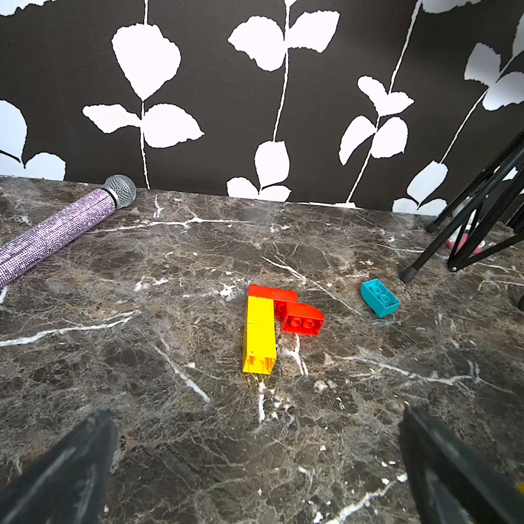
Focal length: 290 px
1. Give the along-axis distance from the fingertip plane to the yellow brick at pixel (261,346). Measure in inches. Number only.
6.9
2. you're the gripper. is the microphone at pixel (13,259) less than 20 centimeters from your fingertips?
Nope.
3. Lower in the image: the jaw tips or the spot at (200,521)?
The spot at (200,521).
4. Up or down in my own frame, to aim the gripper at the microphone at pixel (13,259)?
down
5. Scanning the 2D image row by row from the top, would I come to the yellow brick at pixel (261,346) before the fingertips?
Yep.
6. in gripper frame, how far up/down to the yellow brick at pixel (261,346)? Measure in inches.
down: 5.3
